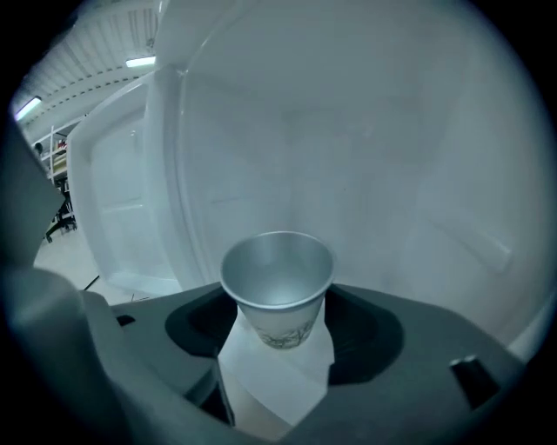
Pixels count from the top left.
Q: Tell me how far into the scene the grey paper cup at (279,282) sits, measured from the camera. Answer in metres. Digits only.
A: 0.104
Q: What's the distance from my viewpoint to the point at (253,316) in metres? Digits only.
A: 0.065
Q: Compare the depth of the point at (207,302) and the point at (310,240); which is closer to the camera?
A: point at (207,302)
